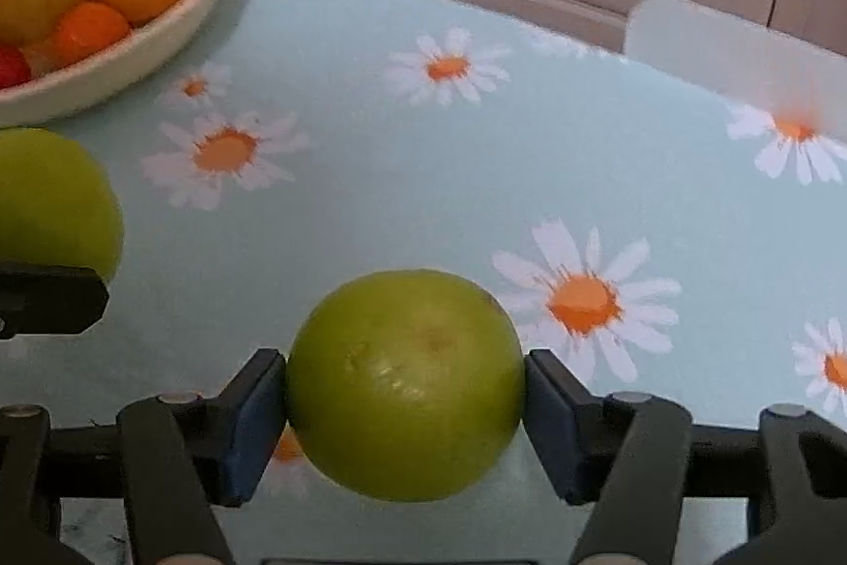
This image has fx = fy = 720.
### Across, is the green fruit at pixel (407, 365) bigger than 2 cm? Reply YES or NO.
YES

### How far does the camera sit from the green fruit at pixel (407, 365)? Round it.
12 cm

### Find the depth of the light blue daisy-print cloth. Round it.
24 cm

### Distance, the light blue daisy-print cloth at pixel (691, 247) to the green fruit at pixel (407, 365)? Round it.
15 cm

